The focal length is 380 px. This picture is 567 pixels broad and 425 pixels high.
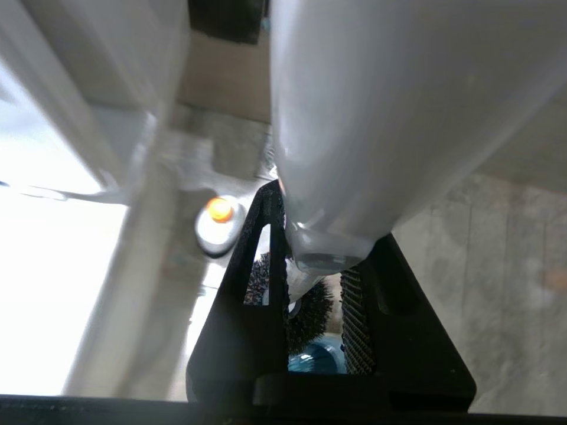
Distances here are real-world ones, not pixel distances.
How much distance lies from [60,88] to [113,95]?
9.5 cm

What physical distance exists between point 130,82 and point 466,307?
2.362 feet

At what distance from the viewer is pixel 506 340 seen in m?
0.737

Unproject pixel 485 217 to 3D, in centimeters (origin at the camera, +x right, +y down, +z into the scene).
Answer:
(42.6, 1.0, 80.6)

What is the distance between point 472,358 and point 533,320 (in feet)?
0.474

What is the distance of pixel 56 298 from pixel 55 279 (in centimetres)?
1.6

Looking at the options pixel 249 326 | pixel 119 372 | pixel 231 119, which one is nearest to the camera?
pixel 249 326

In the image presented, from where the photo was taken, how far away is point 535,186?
82.5 cm

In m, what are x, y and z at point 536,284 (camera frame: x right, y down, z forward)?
(0.514, 0.147, 0.777)

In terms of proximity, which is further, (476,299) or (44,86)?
(476,299)

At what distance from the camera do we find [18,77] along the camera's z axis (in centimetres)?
18.5

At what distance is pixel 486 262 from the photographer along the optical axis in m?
0.778

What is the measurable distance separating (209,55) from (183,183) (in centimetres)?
26.4

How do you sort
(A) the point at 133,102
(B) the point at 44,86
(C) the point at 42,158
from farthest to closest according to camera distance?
1. (A) the point at 133,102
2. (C) the point at 42,158
3. (B) the point at 44,86

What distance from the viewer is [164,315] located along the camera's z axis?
70.6 centimetres

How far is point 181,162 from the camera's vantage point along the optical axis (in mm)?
800

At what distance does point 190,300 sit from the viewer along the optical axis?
0.718 m

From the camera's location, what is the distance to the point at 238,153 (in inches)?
32.18

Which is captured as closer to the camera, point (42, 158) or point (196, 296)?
point (42, 158)

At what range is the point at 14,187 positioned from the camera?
1.026ft

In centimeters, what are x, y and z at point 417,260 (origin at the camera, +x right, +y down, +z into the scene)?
(26.8, 9.4, 76.3)

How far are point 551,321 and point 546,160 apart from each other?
1.048 ft
